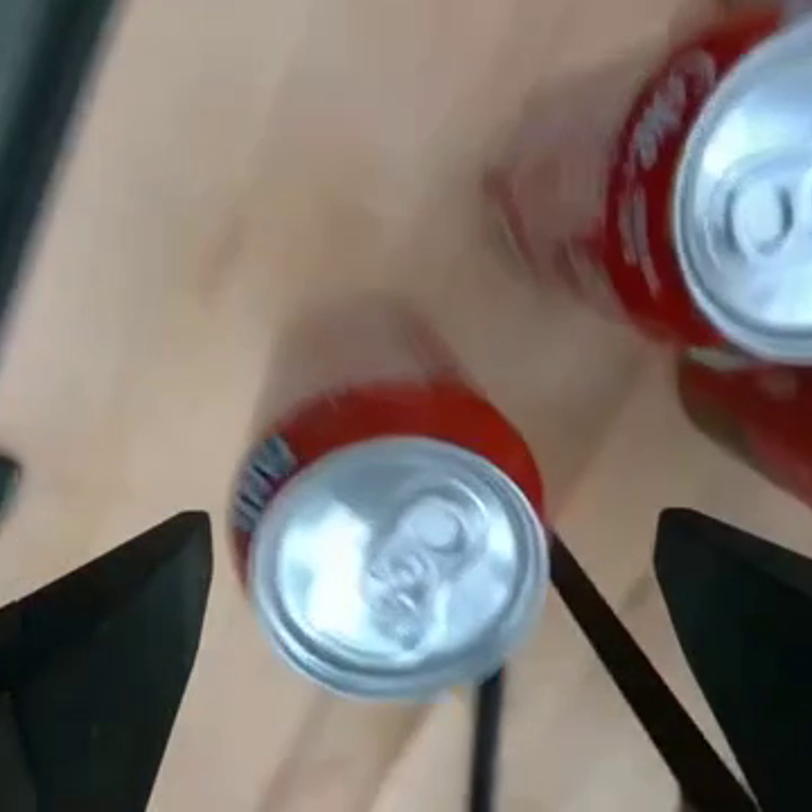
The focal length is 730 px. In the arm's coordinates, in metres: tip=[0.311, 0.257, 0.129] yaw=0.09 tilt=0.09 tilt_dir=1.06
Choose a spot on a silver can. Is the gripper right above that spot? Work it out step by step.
Silver can: pixel (402, 549)
Where the gripper would land: (429, 491)
Gap right in the picture ≈ -0.004 m
Gap up in the picture ≈ -0.011 m
Picture right, in the arm's axes = (cos(yaw), sin(yaw)) = (cos(0.09), sin(0.09)) = (0.996, 0.090)
Picture up, in the arm's axes = (-sin(yaw), cos(yaw)) = (-0.090, 0.996)
Move = gap right × picture right + gap up × picture up = -0.004 × (0.996, 0.090) + (-0.011) × (-0.090, 0.996) = (-0.003, -0.011) m
Target = tip + move = (0.311, 0.257) + (-0.003, -0.011) = (0.308, 0.246) m
Distance to move = √((-0.003)² + (-0.011)²) = 0.011 m
Lined up (within 0.02 m)? 0.011 < 0.02, so yes
